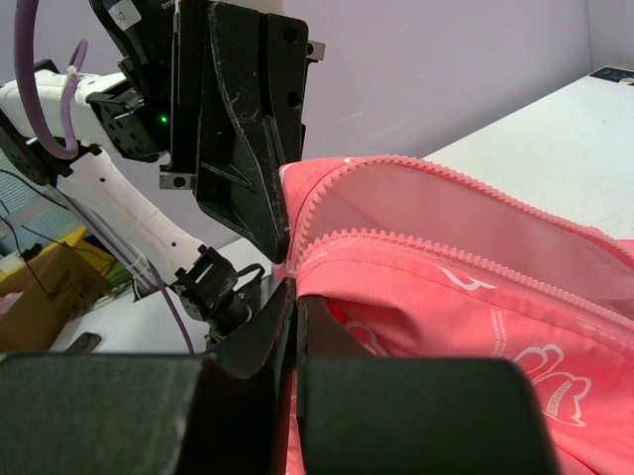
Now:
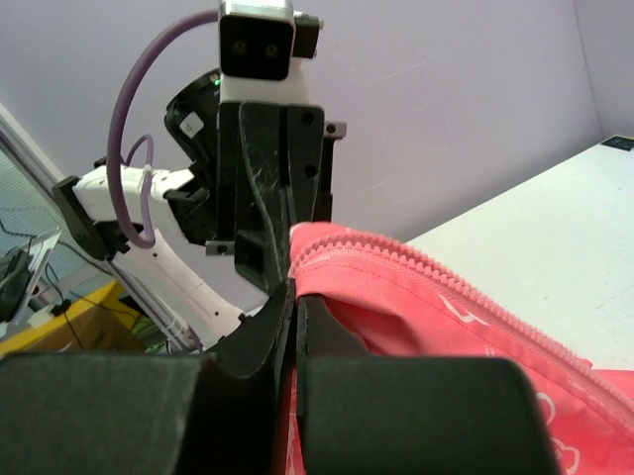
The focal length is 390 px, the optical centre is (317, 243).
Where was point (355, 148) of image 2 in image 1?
[330, 73]
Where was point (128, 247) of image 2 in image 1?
[70, 171]
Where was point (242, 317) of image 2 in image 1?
[202, 249]
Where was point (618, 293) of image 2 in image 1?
[594, 224]
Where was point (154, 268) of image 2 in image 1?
[101, 194]
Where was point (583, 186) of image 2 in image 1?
[568, 118]
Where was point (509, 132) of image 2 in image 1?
[496, 59]
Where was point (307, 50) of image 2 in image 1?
moved
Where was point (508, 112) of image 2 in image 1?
[496, 36]
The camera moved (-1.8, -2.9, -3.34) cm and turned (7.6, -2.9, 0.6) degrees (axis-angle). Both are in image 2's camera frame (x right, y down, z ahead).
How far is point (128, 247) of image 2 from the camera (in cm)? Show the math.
In image 1: (70, 171)
Lens distortion: small
Without the rotation = (70, 171) rotated by (-7.6, 2.9, -0.6) degrees = (100, 227)
Disparity in x = 100 - 128 = -28 px
Pixels from centre = 100 - 317 = -217 px
Depth = (focal length * move right - pixels from centre * move ahead) / disparity = (390 * (-1.8) - (-217) * (-3.34)) / (-28) = (-702 - 724.78) / (-28) = -1426.78 / (-28) = 51.0 cm
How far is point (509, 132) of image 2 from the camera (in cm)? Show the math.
In image 1: (496, 59)
Lens distortion: small
Without the rotation = (496, 59) rotated by (-7.6, 2.9, -0.6) degrees = (509, 113)
Disparity in y = 113 - 132 = -19 px
Pixels from centre = 113 - 243 = -130 px
Depth = (focal length * move down - pixels from centre * move ahead) / disparity = (390 * (-2.9) - (-130) * (-3.34)) / (-19) = (-1131 - 434.2) / (-19) = -1565.2 / (-19) = 82.4 cm
